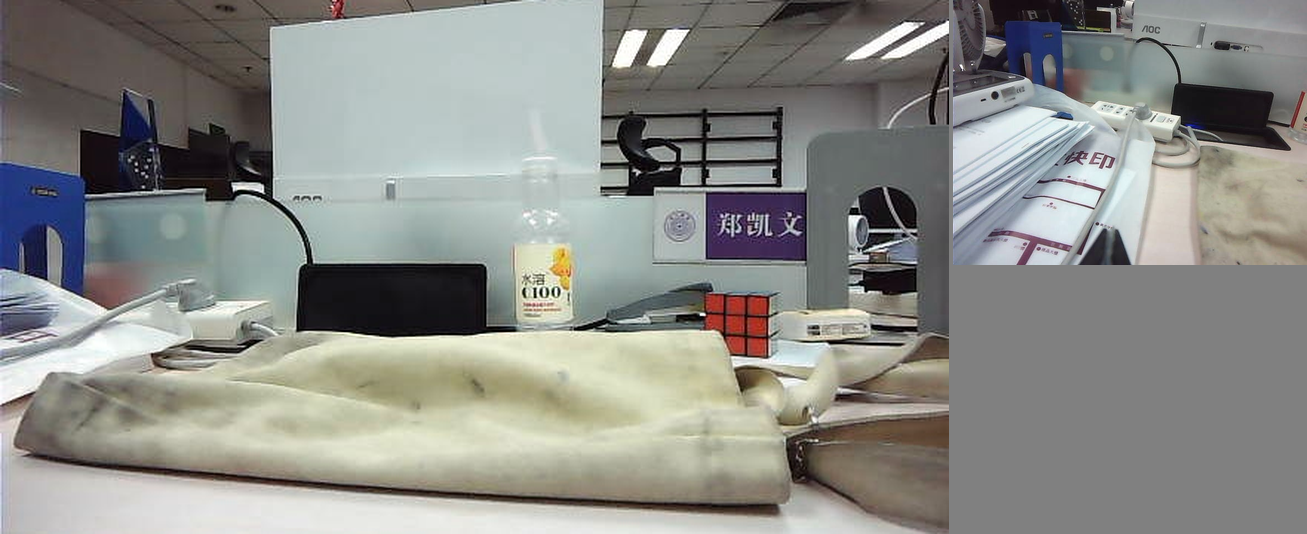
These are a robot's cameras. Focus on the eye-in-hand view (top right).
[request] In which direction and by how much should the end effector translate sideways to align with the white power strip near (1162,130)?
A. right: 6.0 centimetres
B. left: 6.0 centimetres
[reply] A. right: 6.0 centimetres
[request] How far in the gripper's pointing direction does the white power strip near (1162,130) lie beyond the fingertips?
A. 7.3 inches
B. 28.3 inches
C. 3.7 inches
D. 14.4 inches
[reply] D. 14.4 inches
